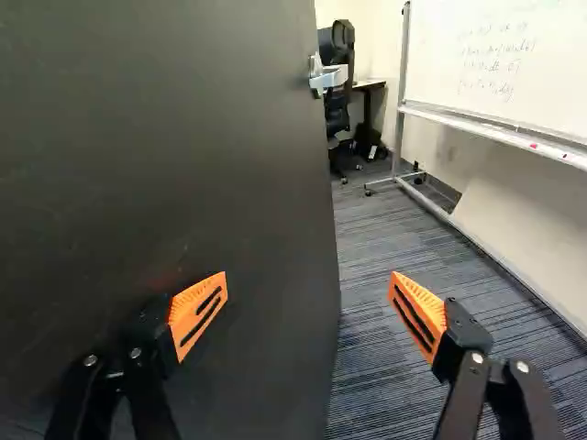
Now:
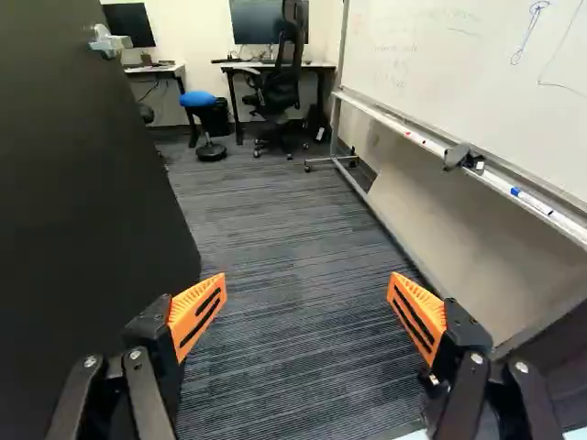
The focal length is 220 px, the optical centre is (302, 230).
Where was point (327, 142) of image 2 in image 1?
[382, 160]
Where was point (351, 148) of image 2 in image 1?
[413, 163]
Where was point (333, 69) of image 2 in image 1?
[382, 85]
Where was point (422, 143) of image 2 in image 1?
[562, 157]
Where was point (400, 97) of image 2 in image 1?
[507, 104]
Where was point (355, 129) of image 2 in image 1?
[417, 142]
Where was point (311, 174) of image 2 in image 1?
[373, 198]
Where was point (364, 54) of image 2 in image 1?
[438, 63]
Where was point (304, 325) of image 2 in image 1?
[417, 401]
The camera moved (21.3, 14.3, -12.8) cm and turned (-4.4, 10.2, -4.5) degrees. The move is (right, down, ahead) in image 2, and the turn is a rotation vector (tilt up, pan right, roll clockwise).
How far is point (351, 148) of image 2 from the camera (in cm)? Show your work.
In image 1: (413, 163)
Lens distortion: small
Without the rotation = (413, 163) rotated by (4.4, -10.2, 4.5) degrees = (375, 157)
Shift in x = 375 − 351 = 24 px
Pixels from centre = 375 − 302 = 73 px
Depth = (focal length × move right − pixels from centre × move ahead) / shift = (220 × 21.3 − 73 × (-12.8)) / 24 = (4686 − (-934.4)) / 24 = 5620.4 / 24 = 234.2 cm
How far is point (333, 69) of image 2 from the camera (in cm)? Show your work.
In image 1: (382, 85)
Lens distortion: small
Without the rotation = (382, 85) rotated by (4.4, -10.2, 4.5) degrees = (355, 73)
Shift in x = 355 − 333 = 22 px
Pixels from centre = 355 − 302 = 53 px
Depth = (focal length × move right − pixels from centre × move ahead) / shift = (220 × 21.3 − 53 × (-12.8)) / 22 = (4686 − (-678.4)) / 22 = 5364.4 / 22 = 243.8 cm
